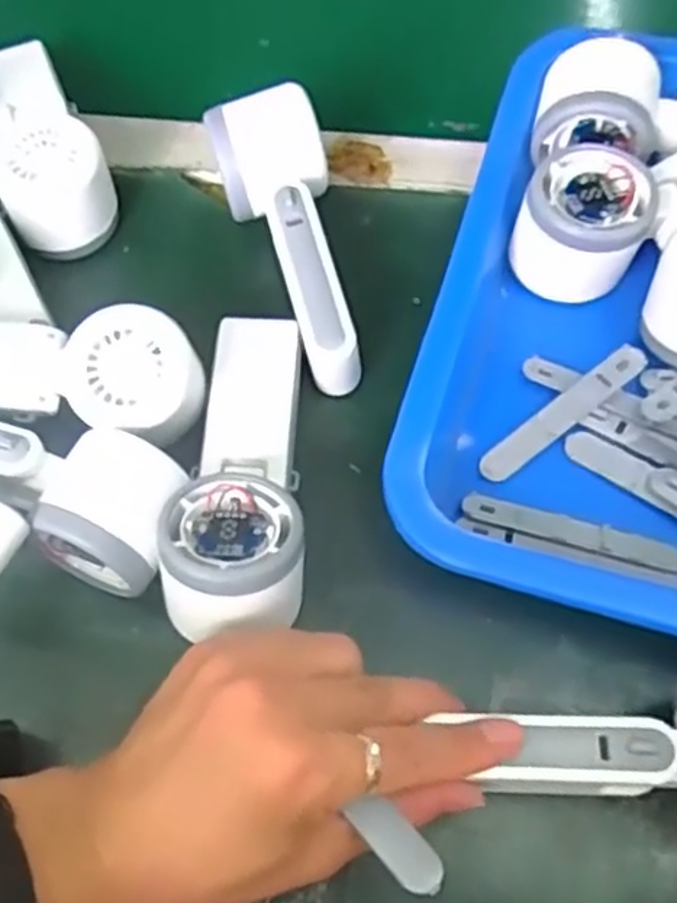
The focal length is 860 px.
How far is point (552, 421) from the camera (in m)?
0.397
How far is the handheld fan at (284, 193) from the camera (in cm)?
42.5
